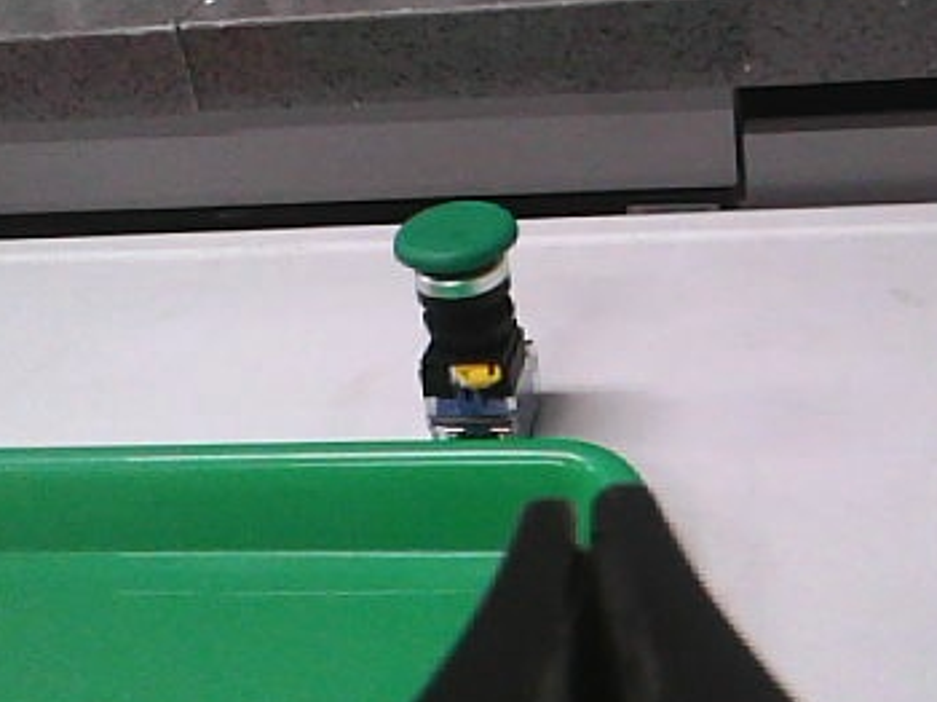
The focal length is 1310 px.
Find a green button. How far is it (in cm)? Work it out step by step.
Location: (451, 239)
Edge pixels: (397, 239), (515, 239)
Size in pixels = 515 - 397 = 118 px
Real size: about 3.6 cm
Distance from the camera = focal length * real size / size in pixels = 1310 * 3.6 / 118 = 40.0 cm
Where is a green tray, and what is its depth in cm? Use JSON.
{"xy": [52, 679], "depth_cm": 36.0}
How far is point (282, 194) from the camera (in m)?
0.588
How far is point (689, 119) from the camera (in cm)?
54.6
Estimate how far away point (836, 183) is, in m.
0.553
